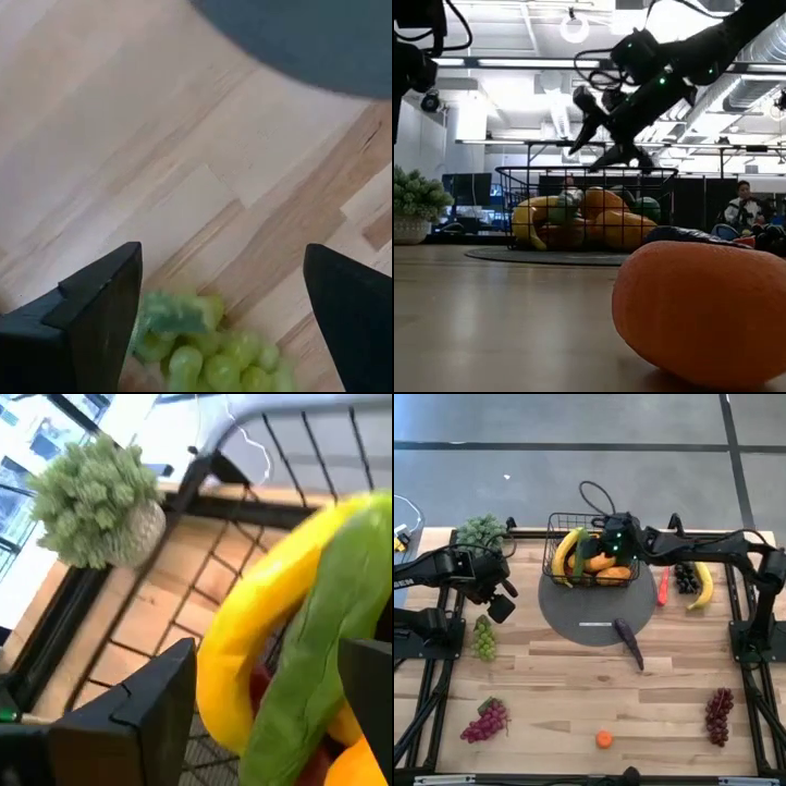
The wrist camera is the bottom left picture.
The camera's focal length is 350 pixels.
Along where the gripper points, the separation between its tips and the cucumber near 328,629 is 4.1 cm.
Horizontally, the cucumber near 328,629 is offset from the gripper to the right.
